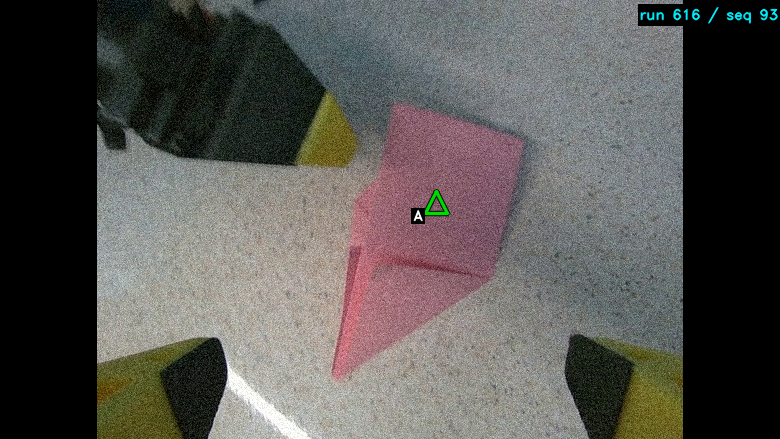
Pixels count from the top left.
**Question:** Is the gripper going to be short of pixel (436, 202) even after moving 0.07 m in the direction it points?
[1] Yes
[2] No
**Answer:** 1

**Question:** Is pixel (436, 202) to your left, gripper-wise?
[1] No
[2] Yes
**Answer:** 1

